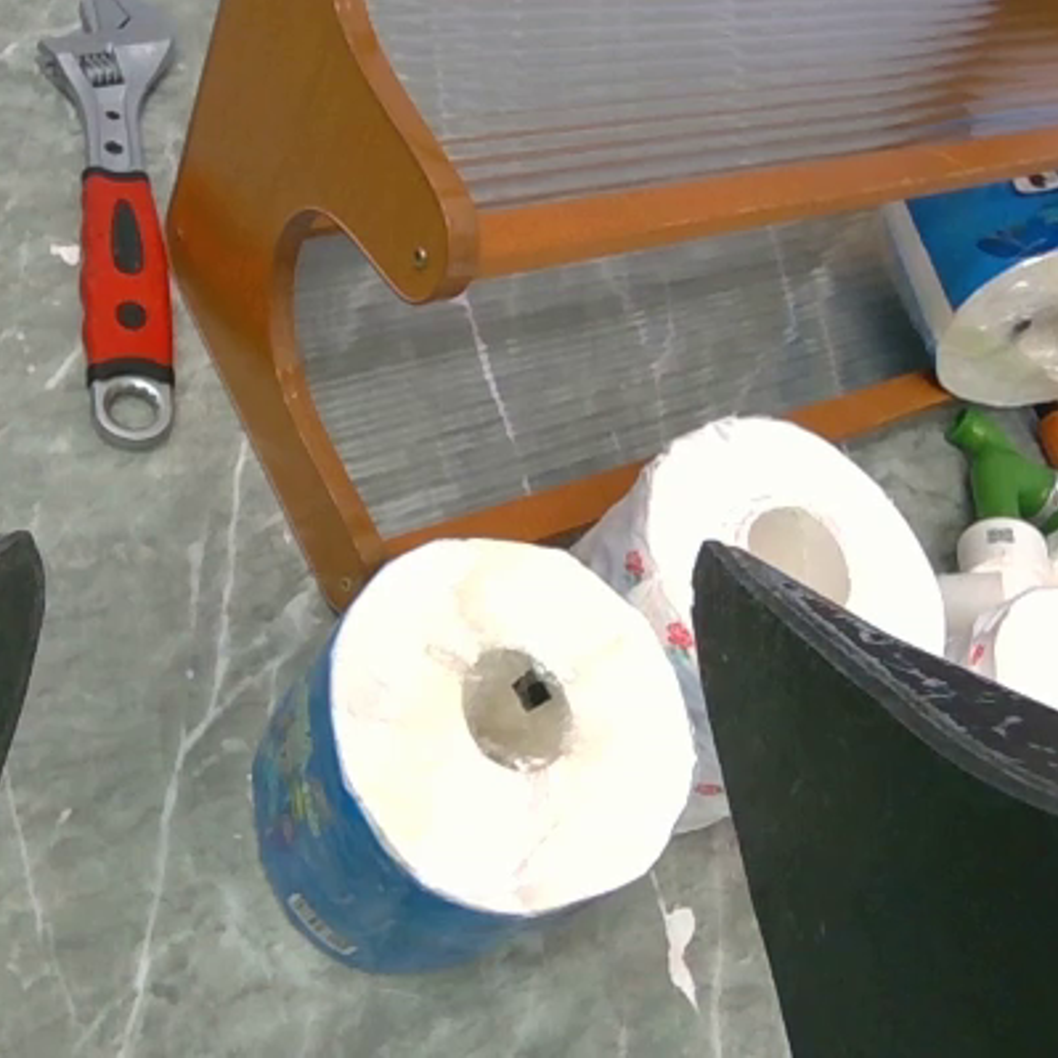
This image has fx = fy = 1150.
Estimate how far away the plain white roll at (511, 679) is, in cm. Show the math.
Physical span ~ 10.3 cm
Endpoints: (511, 544), (511, 913)
Span in pixels = 913 - 544 = 369 px
Distance from the camera = focal length * physical span / span in pixels = 1150 * 10.3 / 369 = 32.1 cm
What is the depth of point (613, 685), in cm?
33.3
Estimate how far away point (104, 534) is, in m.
0.42
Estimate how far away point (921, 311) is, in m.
0.57
